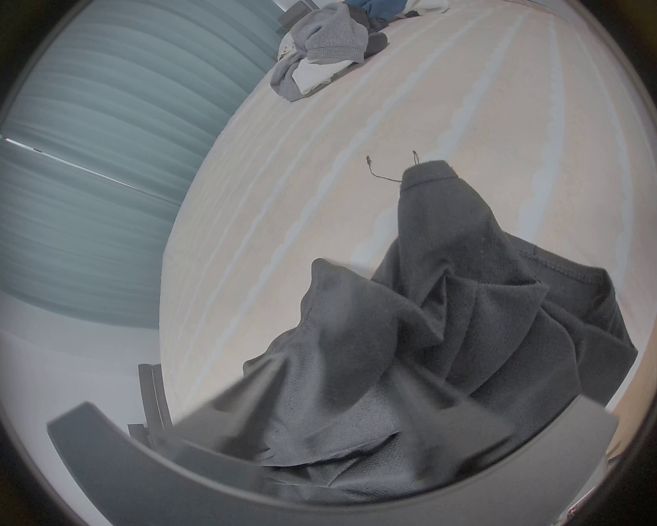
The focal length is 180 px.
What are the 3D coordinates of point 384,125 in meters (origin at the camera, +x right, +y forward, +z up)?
(0.055, 0.141, 0.132)

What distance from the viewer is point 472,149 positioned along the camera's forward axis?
9.3 cm

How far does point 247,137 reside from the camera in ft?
1.215

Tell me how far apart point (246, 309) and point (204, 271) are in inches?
7.49

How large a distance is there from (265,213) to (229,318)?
0.486 feet

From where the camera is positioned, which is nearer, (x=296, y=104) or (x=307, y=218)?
(x=307, y=218)

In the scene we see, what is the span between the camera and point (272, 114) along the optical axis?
323 millimetres

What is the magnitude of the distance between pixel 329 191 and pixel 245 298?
6.12 inches

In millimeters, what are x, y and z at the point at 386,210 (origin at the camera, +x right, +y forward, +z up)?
(43, 124, 39)

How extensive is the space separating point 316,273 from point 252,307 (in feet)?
0.326

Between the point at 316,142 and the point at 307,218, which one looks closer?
the point at 307,218

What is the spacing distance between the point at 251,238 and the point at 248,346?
134 mm

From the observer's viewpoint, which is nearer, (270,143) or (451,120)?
(451,120)

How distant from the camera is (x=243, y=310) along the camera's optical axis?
0.201 metres

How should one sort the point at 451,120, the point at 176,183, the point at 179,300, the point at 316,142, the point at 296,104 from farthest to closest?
the point at 176,183
the point at 179,300
the point at 296,104
the point at 316,142
the point at 451,120

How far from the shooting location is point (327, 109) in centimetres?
20.1

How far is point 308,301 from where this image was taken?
147 millimetres

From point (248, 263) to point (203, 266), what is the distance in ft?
0.635

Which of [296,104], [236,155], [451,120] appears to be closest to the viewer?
[451,120]

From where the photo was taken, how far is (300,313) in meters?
0.148

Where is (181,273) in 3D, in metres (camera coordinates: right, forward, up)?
(-0.455, 0.453, -0.032)

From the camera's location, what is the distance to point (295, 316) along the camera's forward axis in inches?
5.94

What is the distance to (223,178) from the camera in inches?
15.16
